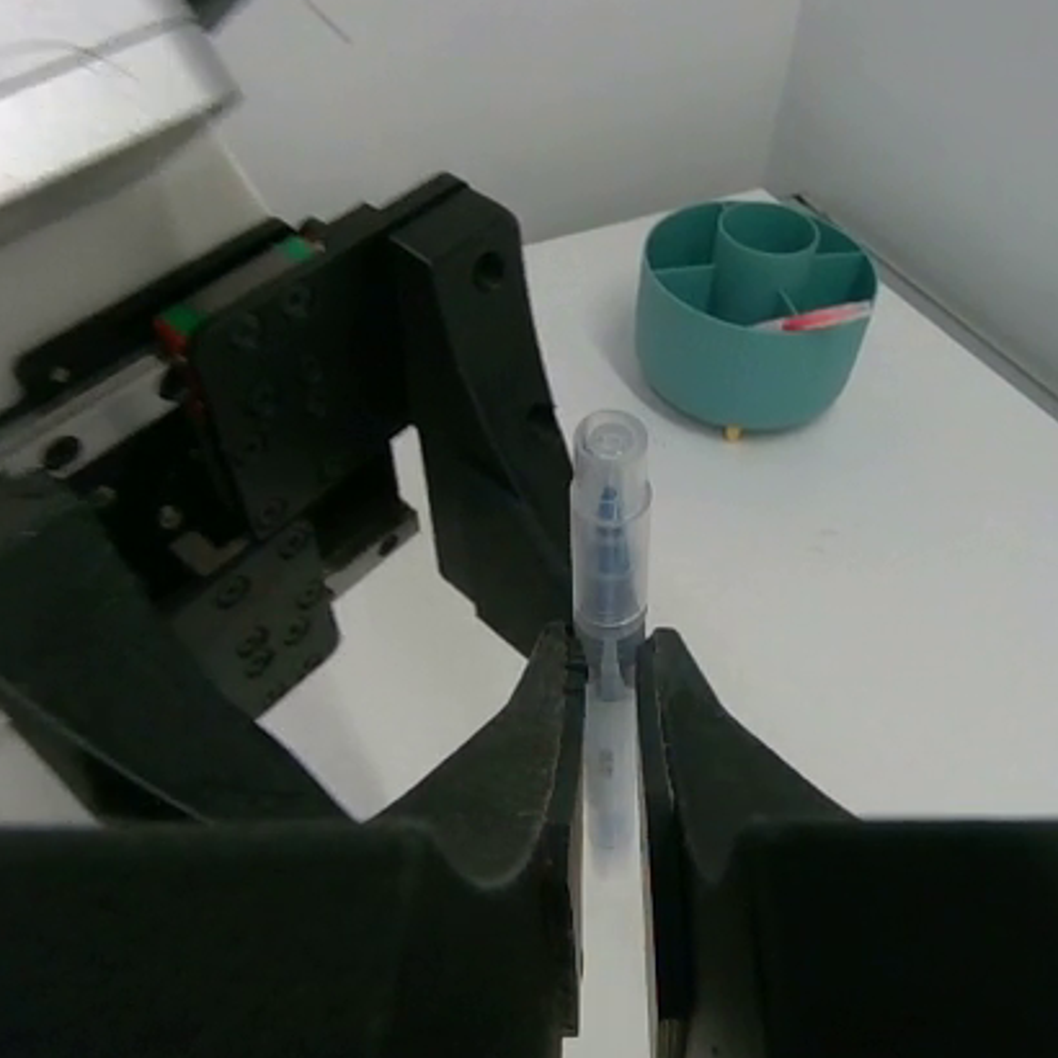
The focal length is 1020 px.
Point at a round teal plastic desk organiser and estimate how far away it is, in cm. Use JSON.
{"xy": [731, 269], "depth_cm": 61.4}
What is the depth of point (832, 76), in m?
0.882
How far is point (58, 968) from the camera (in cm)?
3.1
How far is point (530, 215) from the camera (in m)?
0.881
